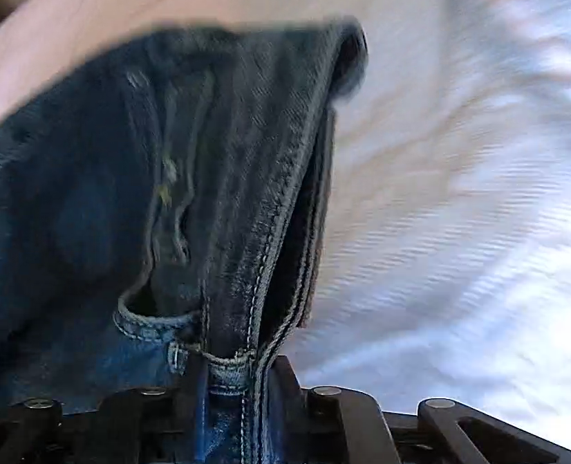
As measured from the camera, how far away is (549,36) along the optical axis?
0.383 metres

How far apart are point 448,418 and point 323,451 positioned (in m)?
0.024

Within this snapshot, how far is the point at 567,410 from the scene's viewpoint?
0.243 m

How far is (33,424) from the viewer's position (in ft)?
0.248

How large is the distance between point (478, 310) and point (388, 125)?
0.628ft

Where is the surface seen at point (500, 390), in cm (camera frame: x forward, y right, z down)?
(27.1, 12.6, 9.0)

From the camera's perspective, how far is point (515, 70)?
0.391 meters

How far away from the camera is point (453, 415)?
8.7 centimetres

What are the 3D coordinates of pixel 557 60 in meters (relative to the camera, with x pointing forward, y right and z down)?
(0.370, 0.228, -0.142)

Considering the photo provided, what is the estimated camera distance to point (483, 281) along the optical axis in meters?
0.318

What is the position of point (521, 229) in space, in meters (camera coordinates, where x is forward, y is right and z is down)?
(0.322, 0.160, -0.002)

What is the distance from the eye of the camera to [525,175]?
13.52 inches

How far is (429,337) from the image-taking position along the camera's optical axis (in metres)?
0.314

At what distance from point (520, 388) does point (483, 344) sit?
1.50 inches

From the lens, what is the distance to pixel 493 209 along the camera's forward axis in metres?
0.345

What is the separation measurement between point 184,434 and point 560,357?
0.819 ft

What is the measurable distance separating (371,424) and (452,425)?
14 millimetres
